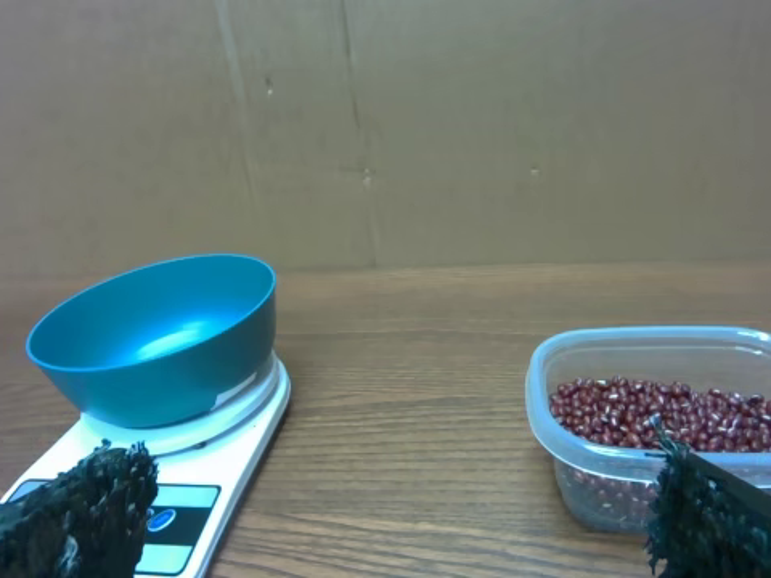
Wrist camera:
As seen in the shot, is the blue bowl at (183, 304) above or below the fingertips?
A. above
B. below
A

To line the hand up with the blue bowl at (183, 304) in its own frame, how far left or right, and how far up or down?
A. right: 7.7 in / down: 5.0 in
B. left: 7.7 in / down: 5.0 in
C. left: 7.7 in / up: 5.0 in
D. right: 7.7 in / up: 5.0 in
B

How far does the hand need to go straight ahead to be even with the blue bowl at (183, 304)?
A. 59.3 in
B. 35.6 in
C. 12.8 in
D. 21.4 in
C

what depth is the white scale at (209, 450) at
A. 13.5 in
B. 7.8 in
A

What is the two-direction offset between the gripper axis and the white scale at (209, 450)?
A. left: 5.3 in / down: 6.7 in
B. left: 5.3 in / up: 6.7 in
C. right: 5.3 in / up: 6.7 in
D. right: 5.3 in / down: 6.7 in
A

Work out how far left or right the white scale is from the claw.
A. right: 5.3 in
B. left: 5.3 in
B

